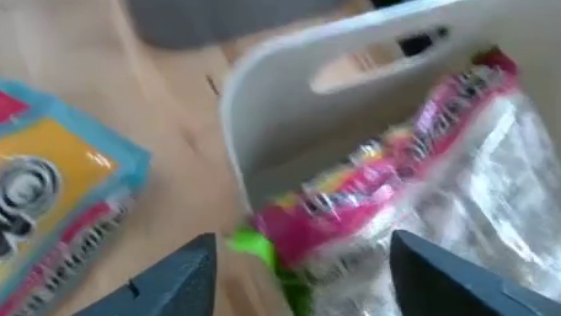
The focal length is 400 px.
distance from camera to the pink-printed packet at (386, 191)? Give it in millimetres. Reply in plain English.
From the viewpoint of this photo, the pink-printed packet at (386, 191) is 117mm away.
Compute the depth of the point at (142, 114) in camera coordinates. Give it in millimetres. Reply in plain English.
In this image, the depth of the point at (142, 114) is roughly 181mm.
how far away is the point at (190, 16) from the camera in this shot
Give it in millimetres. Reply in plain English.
The point at (190, 16) appears at a camera distance of 176mm.
